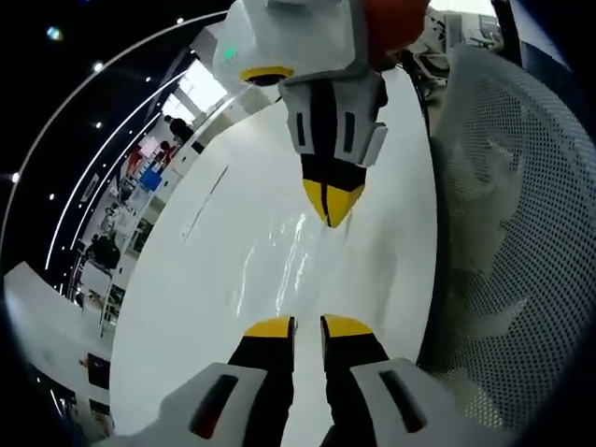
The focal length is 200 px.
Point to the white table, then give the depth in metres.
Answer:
(177,309), 0.353 metres

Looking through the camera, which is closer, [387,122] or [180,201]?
[387,122]

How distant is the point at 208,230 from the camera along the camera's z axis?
0.443 metres

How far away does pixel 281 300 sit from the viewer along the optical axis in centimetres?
23.6

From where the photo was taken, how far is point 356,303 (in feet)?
0.615

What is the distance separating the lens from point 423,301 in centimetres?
15.0

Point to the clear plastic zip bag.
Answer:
[284,265]

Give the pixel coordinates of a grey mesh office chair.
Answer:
(508, 233)

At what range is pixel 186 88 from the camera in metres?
3.810

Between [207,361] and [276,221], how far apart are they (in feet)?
0.872

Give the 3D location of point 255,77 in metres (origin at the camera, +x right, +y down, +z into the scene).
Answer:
(-0.020, -0.067, 0.072)

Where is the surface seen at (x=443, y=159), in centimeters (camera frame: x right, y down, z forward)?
(19.8, -8.8, 20.6)

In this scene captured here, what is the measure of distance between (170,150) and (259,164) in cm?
365.1

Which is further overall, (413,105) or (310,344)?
(413,105)

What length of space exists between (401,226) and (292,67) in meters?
0.197

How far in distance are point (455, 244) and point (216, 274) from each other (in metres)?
0.371

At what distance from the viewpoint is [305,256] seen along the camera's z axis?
0.255 metres

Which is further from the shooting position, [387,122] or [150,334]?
[150,334]

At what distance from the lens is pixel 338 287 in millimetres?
208

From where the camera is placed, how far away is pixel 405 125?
11.21 inches
